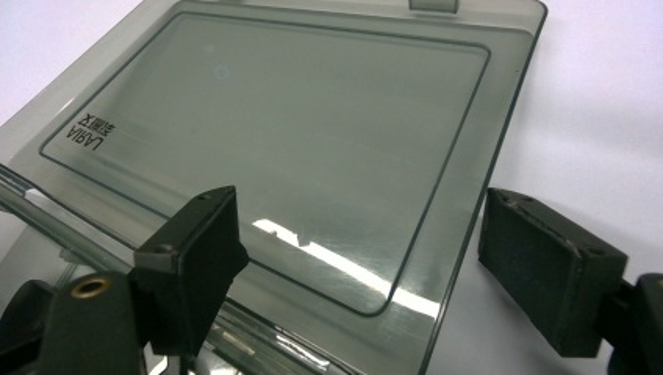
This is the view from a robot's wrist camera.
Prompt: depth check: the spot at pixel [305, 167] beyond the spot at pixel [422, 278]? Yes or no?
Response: yes

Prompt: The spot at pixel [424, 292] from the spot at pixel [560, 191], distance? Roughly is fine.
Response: 5 cm

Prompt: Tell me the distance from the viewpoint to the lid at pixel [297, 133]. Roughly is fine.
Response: Close to 14 cm.

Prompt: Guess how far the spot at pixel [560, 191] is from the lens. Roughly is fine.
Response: The camera is 10 cm from the spot at pixel [560, 191].

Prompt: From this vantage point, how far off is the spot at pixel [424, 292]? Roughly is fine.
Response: 10 cm.

